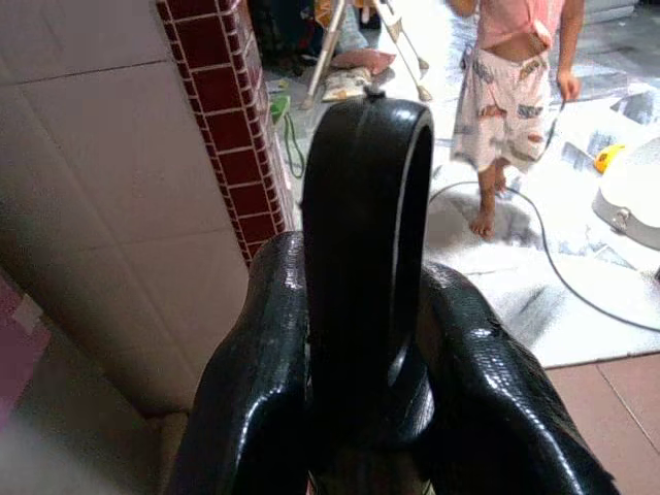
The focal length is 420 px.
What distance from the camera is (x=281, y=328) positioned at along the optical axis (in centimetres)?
6.2

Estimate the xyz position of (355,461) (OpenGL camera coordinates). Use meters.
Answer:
(0.003, -0.033, -0.064)

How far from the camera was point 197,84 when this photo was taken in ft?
1.527

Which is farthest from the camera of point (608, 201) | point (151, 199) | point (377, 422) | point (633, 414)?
point (608, 201)

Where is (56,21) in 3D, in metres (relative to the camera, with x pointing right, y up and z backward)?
(-0.279, 0.227, -0.420)

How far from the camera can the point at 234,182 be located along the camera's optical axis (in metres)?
0.551

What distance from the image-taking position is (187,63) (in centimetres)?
45.0

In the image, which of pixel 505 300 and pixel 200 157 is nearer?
pixel 200 157

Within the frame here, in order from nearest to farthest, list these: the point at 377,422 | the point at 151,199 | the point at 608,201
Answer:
1. the point at 377,422
2. the point at 151,199
3. the point at 608,201

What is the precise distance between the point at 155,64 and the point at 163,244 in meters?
0.269

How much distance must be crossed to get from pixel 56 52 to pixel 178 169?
0.172 meters

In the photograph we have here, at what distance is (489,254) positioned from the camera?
1217 mm

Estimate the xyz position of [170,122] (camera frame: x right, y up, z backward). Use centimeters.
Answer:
(-19.3, 14.8, -49.5)

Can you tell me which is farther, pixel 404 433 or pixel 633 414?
pixel 633 414

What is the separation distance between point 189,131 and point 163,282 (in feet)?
0.925

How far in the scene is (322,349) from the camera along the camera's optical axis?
6.2 centimetres

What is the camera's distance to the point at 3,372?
1.597 feet

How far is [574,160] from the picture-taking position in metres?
1.525

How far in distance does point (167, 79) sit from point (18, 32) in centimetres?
14.5

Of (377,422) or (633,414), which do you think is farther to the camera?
(633,414)

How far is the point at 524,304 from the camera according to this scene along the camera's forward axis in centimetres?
106.3

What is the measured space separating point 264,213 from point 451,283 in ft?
1.755

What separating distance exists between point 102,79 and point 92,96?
0.026 metres
